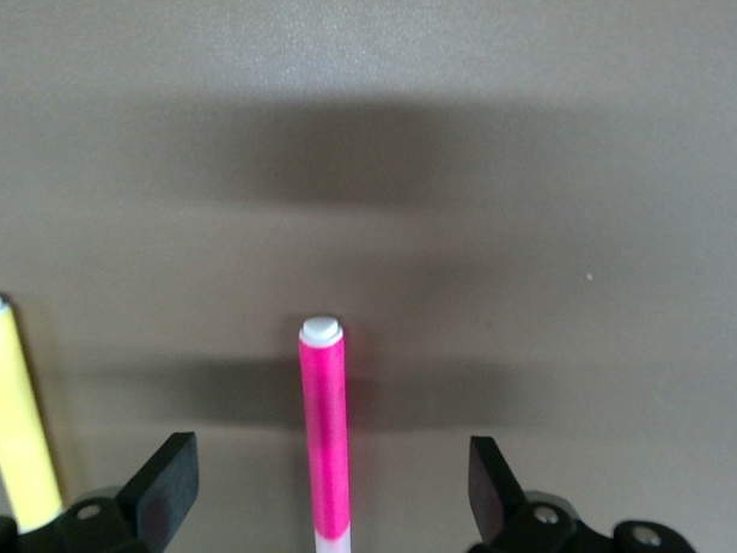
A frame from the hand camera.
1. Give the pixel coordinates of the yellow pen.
column 14, row 419
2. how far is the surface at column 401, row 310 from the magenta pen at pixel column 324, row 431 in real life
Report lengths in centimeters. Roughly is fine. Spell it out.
five centimetres
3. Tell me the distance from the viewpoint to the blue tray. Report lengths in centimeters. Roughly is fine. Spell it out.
no blue tray visible
